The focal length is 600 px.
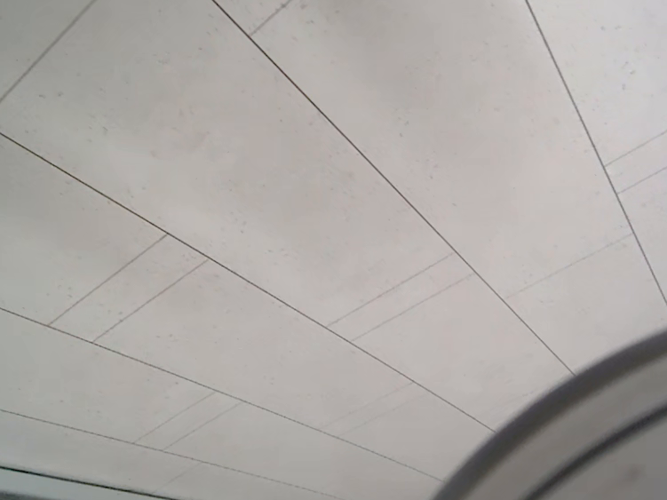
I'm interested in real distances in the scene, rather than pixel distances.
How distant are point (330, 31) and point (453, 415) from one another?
0.529 meters

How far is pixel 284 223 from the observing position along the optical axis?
0.410 meters

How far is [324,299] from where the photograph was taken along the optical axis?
487 millimetres

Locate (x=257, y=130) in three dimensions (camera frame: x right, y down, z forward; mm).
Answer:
(-44, -63, 346)

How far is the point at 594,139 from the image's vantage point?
39.7cm

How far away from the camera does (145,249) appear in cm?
40.5

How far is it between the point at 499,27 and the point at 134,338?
345 mm

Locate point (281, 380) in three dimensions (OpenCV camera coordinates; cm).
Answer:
(-5.1, 12.1, 57.9)

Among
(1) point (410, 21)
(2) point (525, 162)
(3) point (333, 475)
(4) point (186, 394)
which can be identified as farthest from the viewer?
(3) point (333, 475)

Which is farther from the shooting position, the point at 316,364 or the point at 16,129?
the point at 316,364

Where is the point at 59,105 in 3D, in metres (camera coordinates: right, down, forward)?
(-0.141, -0.069, 0.314)

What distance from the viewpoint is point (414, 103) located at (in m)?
0.351

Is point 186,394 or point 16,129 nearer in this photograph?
point 16,129

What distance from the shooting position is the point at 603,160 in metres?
0.413

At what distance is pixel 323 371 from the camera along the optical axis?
1.896 ft

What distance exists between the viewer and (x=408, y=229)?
43.6 centimetres

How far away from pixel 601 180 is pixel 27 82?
37.1 centimetres

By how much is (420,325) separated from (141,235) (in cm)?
26.6

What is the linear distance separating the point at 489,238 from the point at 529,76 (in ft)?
0.460

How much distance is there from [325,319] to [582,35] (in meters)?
0.284

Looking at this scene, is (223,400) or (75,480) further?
(75,480)

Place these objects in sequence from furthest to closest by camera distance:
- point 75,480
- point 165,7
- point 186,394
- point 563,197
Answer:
point 75,480, point 186,394, point 563,197, point 165,7

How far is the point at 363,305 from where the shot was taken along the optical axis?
503 mm
